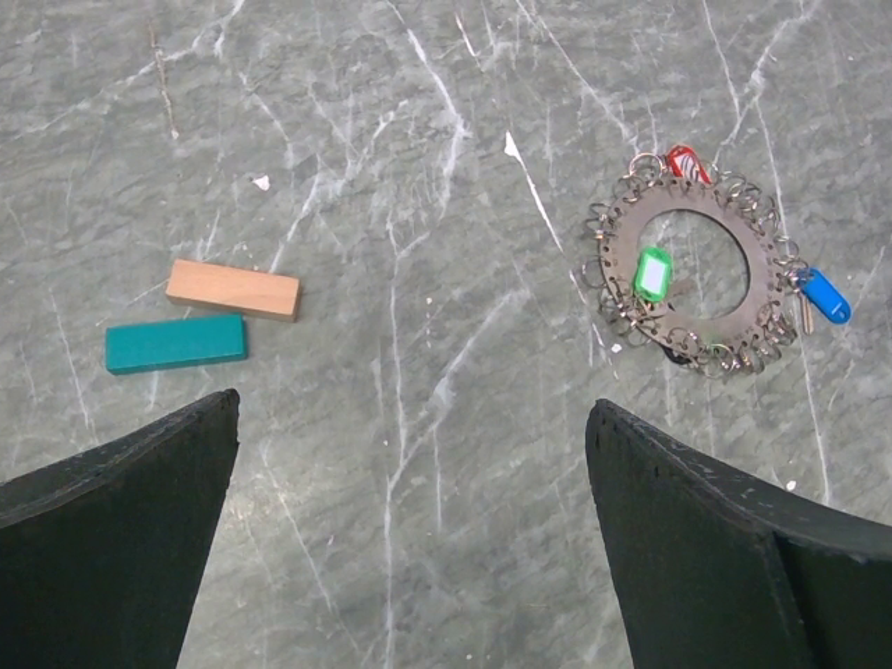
> If the photo were mistakenly rotated 180 degrees and then flipped top-to-bottom, which side of centre would the blue key near (824, 296) be on, right or left?
left
> Which side of the teal block near (147, 347) do I put my fingers on to slide it farther from the gripper, left or right, in the camera view?
right
> Would shifting the blue key near (824, 296) to the right, in the camera's view, reduce its clearance from the teal block near (147, 347)?
no
